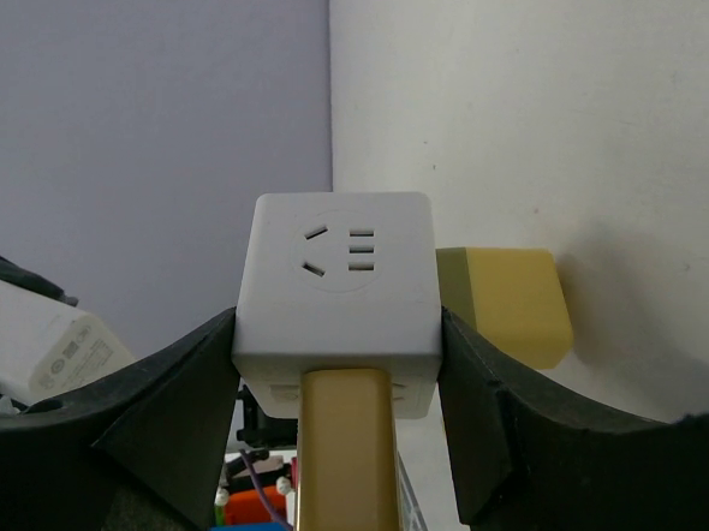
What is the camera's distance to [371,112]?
494 mm

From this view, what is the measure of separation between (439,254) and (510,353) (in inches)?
1.67

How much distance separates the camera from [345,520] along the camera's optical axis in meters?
0.108

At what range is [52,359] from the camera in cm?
15.5

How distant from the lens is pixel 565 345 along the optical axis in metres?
0.156

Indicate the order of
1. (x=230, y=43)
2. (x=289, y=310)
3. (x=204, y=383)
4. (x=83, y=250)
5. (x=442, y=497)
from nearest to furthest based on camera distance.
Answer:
(x=204, y=383) < (x=289, y=310) < (x=442, y=497) < (x=230, y=43) < (x=83, y=250)

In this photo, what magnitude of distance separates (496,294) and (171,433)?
110mm

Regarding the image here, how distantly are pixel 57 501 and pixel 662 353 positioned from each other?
0.468 ft

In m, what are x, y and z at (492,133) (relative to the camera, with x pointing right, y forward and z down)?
(0.066, 0.226, -0.063)

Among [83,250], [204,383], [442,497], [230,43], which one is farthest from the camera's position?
[83,250]

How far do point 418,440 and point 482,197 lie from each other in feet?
0.745

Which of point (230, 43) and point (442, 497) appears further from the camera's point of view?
point (230, 43)

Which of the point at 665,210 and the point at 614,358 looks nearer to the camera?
the point at 665,210

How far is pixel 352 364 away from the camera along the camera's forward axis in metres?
0.128

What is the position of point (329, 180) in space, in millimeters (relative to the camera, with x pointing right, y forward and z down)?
(-42, 814, -146)

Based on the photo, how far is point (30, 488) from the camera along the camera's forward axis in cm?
5.6

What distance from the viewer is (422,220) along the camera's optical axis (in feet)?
0.496

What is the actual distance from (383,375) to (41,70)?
2.588 ft

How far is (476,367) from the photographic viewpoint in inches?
3.87

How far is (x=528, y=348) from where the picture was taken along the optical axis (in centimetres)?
15.5

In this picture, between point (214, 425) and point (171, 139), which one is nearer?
point (214, 425)

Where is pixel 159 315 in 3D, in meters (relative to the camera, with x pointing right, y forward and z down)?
(-0.345, 0.835, 0.088)

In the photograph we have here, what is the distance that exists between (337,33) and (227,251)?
1.299 ft
